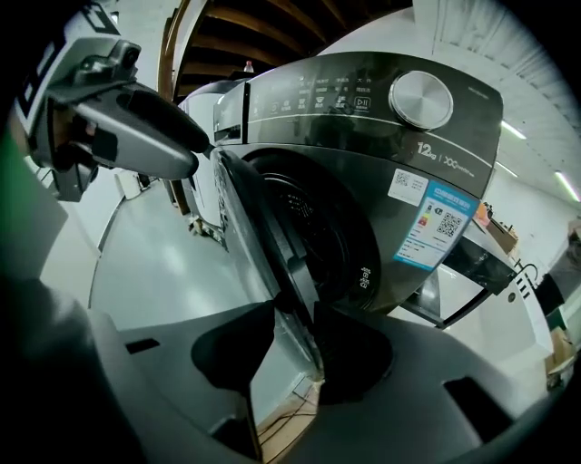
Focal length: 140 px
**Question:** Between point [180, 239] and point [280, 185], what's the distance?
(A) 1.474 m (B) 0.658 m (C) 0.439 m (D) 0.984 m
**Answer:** (A)

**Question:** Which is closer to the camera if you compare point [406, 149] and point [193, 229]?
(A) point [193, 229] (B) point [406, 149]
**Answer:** (B)

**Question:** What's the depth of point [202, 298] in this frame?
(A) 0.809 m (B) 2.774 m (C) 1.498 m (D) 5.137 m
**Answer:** (A)

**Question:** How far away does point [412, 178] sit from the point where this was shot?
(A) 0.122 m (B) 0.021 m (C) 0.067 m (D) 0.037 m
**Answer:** (A)

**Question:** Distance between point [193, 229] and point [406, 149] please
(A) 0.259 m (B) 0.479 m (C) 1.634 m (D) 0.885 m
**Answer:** (C)

